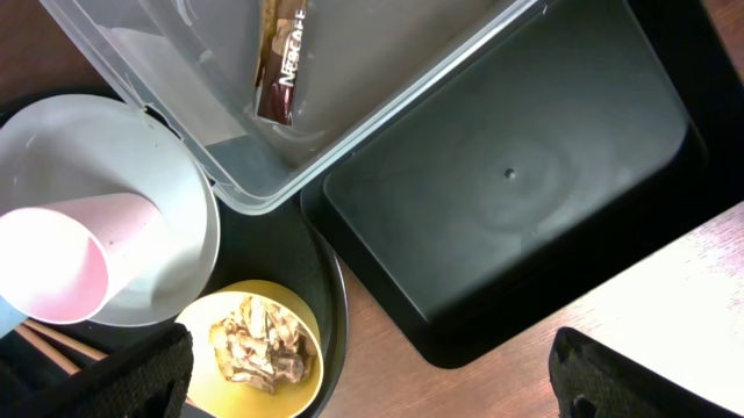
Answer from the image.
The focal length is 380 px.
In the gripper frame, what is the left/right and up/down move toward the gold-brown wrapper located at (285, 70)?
2.2 in left; 2.0 in up.
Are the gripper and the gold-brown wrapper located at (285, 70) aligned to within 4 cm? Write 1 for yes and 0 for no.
0
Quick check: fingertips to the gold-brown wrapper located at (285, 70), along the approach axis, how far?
7.4 in.
